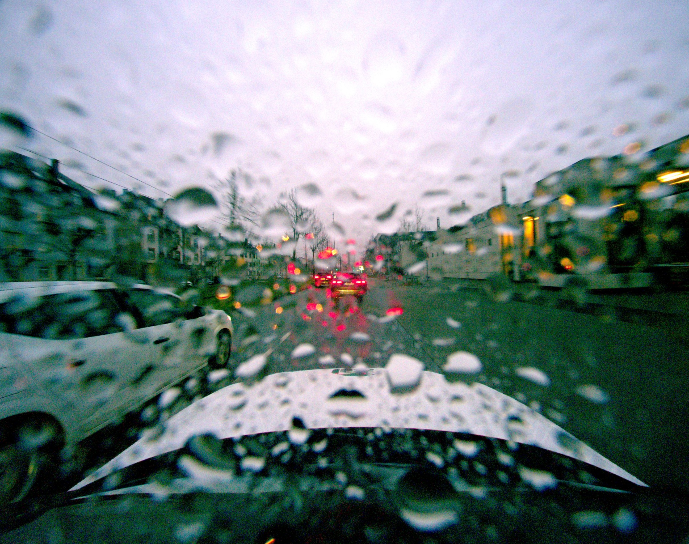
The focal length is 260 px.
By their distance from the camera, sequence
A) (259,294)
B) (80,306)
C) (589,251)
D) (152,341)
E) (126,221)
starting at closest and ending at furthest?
(80,306) → (152,341) → (589,251) → (259,294) → (126,221)

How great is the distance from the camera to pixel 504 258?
21.4m

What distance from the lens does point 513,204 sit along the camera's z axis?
71.2 feet

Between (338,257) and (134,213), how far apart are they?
52019 millimetres

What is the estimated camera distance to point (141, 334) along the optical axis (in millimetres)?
2640

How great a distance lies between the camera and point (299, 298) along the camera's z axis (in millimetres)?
15001

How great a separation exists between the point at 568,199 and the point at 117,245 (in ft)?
204

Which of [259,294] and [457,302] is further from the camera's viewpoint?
[259,294]

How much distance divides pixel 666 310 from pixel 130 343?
35.9 ft

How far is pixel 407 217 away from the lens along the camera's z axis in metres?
26.1

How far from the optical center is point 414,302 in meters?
11.4

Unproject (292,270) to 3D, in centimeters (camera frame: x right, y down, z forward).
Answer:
(-562, -5, 2557)

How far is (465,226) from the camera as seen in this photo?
29.4 m

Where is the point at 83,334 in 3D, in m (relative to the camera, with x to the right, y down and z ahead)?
(-2.15, 0.51, 2.08)

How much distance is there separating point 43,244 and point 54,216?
89.5 feet

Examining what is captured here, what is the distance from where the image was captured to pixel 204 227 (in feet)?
89.9

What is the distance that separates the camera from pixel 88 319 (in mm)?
2203

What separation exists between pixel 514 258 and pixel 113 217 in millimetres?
54506

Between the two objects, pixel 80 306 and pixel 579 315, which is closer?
pixel 80 306

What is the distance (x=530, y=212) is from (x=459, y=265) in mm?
11540

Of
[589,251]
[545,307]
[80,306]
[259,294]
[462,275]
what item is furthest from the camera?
[462,275]

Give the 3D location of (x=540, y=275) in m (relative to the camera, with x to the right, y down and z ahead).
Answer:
(10.04, 0.26, 13.53)
